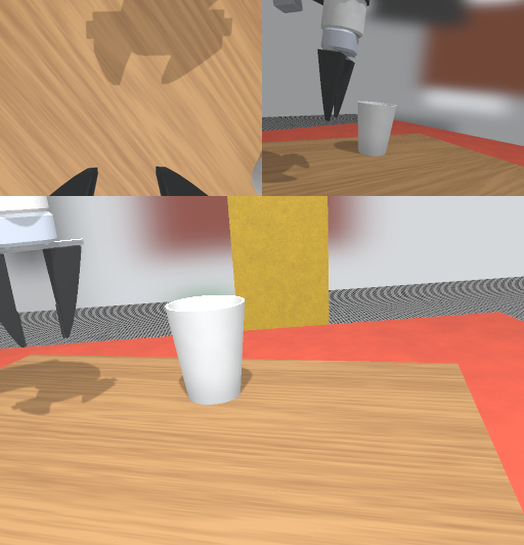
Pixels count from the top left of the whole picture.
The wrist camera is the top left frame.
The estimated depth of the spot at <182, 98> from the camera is 25.1cm.
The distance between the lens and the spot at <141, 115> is 25.3cm.
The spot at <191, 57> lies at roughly 24.4cm from the camera.
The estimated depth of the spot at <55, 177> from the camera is 26.3cm.
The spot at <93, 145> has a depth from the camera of 25.8cm.
